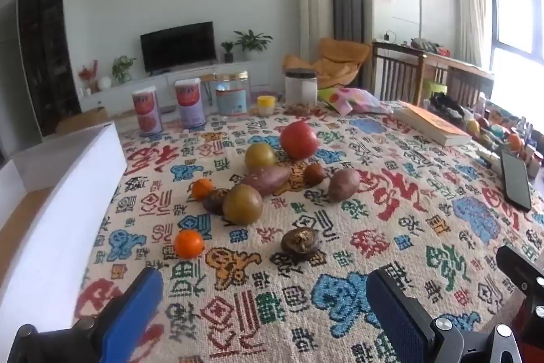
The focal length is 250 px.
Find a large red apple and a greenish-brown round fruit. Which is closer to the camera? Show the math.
Large red apple: at (298, 140), depth ≈ 39.6 cm
Greenish-brown round fruit: at (244, 202), depth ≈ 28.4 cm
Comparison: 28.4 < 39.6
Closer: greenish-brown round fruit
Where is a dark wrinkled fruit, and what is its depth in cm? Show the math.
Pixel: (300, 242)
Opposite edges: (281, 246), (319, 241)
Apparent size = √((319 - 281)² + (246 - 241)²) = 38 px
Real size ≈ 4.1 cm
Depth = focal length · real size / apparent size = 250 · 4.1 / 38 = 27.0 cm
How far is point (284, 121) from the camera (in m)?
0.593
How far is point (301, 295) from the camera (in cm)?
22.6
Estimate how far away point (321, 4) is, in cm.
211.0
